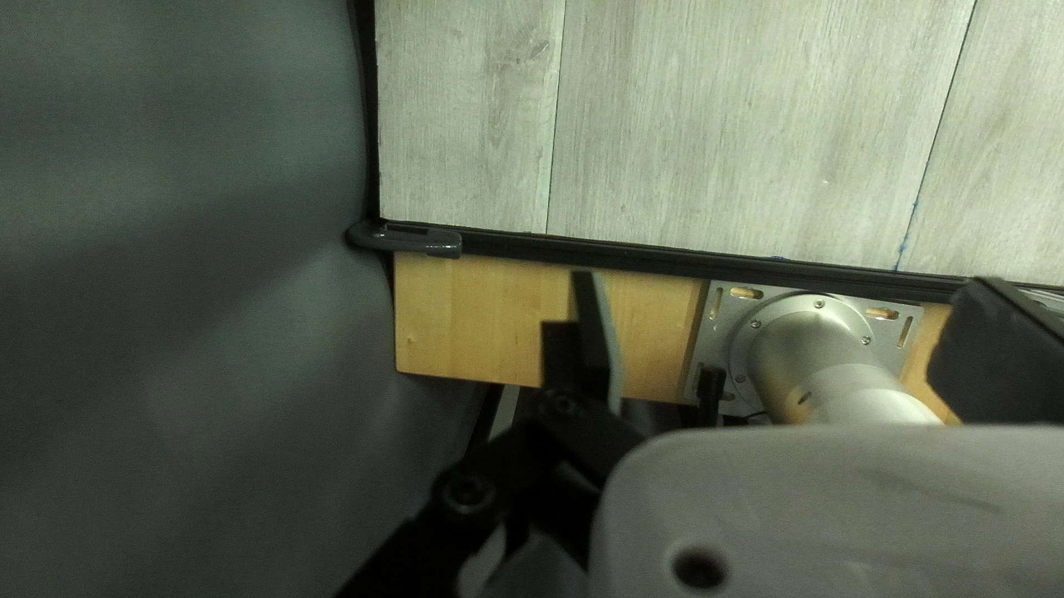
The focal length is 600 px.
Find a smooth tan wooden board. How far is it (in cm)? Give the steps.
Position in the image: (467, 52)
Edge pixels: (379, 116), (553, 116)
Apparent size = 553 - 379 = 174 px
Real size ≈ 15.4 cm
Depth = focal length · real size / apparent size = 600 · 15.4 / 174 = 53.1 cm
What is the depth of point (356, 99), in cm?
52.1
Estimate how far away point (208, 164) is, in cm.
34.2
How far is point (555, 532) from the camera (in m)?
0.110
